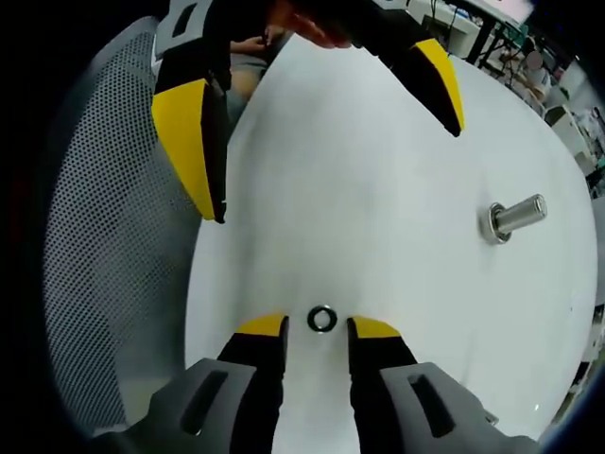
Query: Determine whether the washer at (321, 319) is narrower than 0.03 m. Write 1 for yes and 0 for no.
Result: 1
